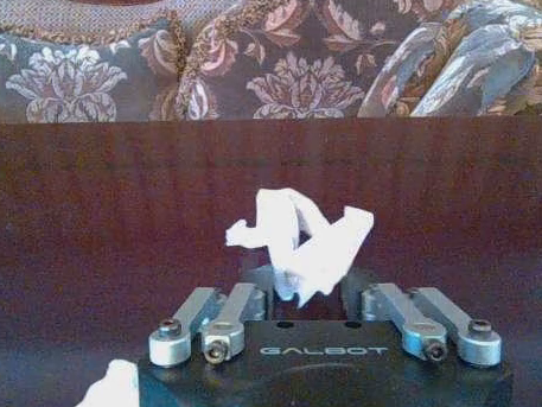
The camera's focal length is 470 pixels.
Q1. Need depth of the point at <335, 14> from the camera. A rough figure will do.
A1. 4 feet

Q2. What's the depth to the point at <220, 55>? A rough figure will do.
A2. 4 feet

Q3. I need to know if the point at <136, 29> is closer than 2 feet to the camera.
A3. no

